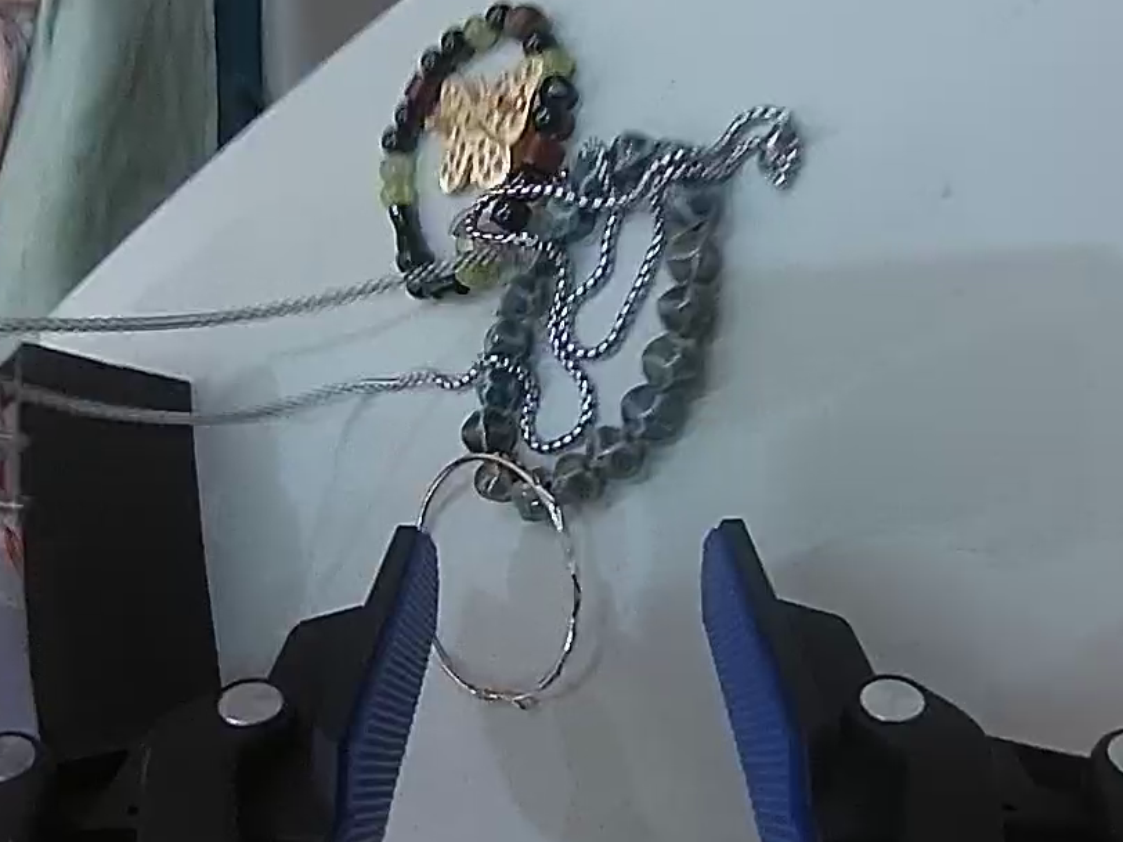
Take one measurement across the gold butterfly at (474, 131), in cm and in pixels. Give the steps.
True span ≈ 2.9 cm
Edge pixels: (453, 192), (494, 76)
Span in the image = sqrt((494 - 453)^2 + (192 - 76)^2) = 123 px
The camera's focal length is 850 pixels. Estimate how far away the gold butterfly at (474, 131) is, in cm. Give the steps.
Depth = focal length * true span / span in the image = 850 * 2.9 / 123 = 20.0 cm
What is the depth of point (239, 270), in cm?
24.7
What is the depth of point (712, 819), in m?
0.134
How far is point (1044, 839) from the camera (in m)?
0.063
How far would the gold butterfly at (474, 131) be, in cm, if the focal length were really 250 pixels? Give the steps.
Depth = focal length * true span / span in the image = 250 * 2.9 / 123 = 5.9 cm
